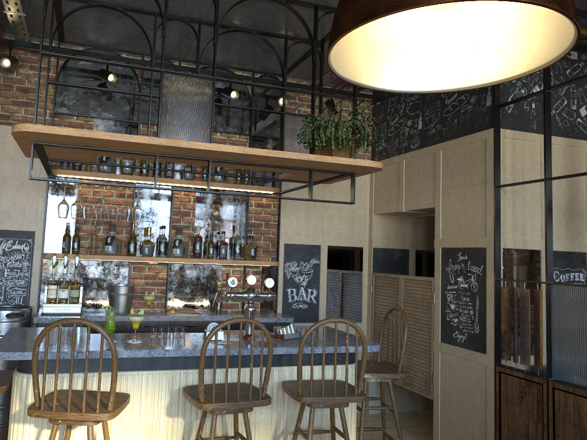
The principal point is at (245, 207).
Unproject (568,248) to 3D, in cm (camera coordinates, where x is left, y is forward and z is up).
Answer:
(-245, 383, -32)

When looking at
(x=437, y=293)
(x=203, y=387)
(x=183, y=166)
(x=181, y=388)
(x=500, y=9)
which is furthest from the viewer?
(x=183, y=166)

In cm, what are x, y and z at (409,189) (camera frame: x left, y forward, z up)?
(-150, 463, 16)

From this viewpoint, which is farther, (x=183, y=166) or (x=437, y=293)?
(x=183, y=166)

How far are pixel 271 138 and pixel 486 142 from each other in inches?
77.6

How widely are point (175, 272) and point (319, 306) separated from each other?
58.4 inches

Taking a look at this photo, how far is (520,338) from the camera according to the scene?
3.36 meters

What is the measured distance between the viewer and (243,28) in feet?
13.2

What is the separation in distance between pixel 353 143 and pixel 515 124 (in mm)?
1397

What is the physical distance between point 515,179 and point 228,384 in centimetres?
256

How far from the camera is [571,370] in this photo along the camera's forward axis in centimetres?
302

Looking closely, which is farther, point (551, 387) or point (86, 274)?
point (86, 274)

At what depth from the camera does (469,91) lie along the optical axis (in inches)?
158

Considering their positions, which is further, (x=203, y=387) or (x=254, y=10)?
(x=254, y=10)

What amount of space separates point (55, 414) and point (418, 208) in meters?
3.37

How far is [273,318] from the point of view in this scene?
4463 millimetres

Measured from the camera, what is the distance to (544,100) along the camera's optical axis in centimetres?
330

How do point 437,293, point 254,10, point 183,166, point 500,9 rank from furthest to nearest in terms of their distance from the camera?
point 183,166 → point 437,293 → point 254,10 → point 500,9

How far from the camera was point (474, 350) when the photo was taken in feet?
12.3

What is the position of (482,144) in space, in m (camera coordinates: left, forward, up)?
(-1.79, 3.81, 0.47)

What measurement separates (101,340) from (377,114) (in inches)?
153

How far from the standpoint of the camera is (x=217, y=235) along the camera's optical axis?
4.75 meters

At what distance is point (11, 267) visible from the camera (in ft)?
13.8
